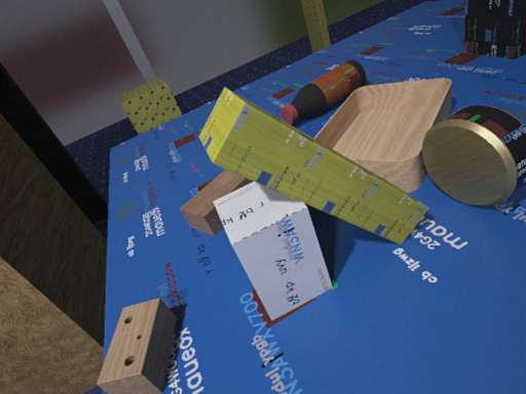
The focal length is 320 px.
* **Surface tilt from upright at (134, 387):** 0 deg
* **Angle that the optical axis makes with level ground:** 33 deg
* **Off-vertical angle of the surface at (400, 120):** 90 deg
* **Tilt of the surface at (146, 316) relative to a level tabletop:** 0 deg
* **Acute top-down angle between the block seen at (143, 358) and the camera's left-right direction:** 87 deg
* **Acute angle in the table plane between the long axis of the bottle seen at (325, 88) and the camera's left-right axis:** 35 deg
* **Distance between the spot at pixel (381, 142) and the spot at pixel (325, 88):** 15.7 cm
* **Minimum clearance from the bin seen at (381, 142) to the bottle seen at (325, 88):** 4.8 cm
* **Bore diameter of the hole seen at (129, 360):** 0.8 cm
